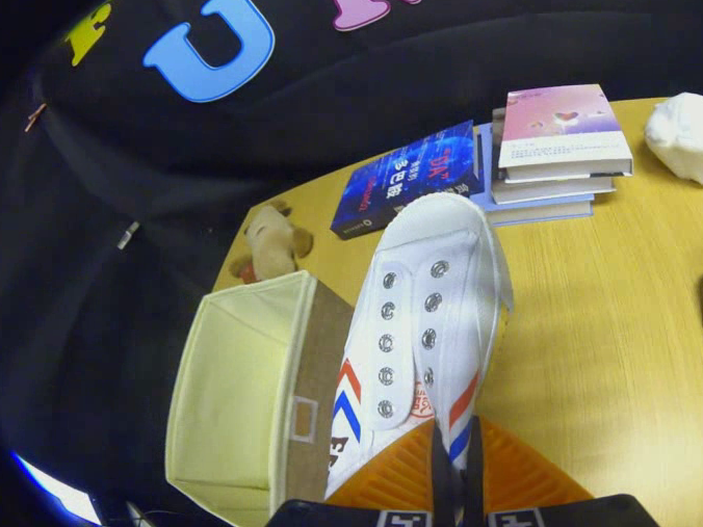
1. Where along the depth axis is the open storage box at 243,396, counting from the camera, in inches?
16.1 inches
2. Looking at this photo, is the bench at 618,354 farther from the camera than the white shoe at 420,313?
yes
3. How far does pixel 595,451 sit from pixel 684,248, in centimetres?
28.4 centimetres
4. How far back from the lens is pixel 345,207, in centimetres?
58.6 centimetres
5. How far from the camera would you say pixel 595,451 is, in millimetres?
203 millimetres
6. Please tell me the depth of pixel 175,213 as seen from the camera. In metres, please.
1.030 metres
